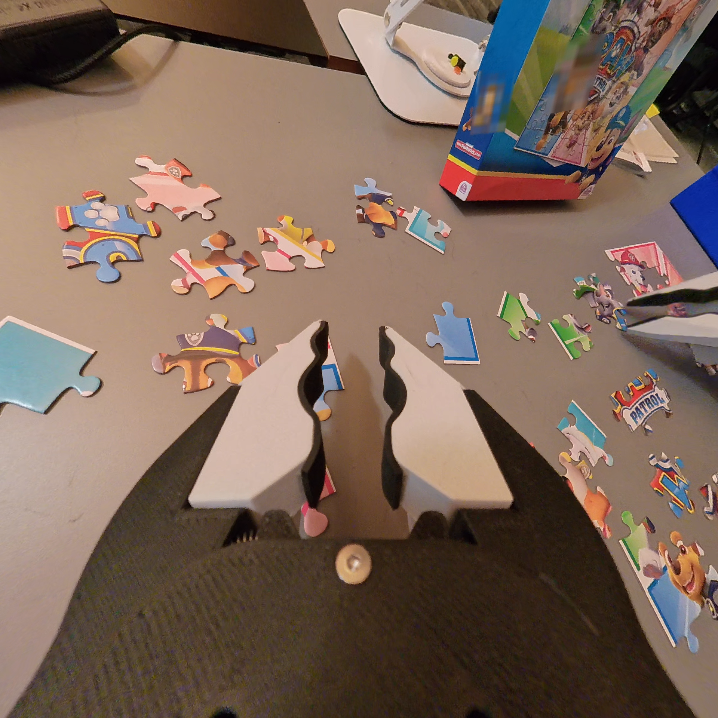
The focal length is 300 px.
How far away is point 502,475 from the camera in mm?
69

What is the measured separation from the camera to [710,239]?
41.6cm

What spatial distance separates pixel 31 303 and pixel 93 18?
184 millimetres

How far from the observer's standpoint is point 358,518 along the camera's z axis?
0.519 ft

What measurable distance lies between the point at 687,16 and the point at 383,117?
0.23 metres

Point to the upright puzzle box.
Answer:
[563,97]

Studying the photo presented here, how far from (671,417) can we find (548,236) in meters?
0.20

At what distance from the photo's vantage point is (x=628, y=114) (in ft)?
0.88

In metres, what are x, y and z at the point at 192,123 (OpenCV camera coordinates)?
(-0.117, -0.166, 0.213)

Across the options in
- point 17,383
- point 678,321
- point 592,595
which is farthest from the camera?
point 678,321

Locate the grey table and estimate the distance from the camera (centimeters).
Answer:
(272,128), 23.6 centimeters

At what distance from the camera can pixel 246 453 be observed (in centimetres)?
7.4

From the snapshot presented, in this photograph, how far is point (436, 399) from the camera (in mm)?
91

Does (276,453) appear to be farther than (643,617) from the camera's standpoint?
No

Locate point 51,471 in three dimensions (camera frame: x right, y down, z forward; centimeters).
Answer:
(-12.8, 4.7, 12.6)

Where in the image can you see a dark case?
(46, 46)

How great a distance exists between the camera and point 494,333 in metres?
0.24

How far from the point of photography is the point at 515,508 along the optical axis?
6.3 cm

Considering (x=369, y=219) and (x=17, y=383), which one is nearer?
(x=17, y=383)

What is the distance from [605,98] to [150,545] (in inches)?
15.40
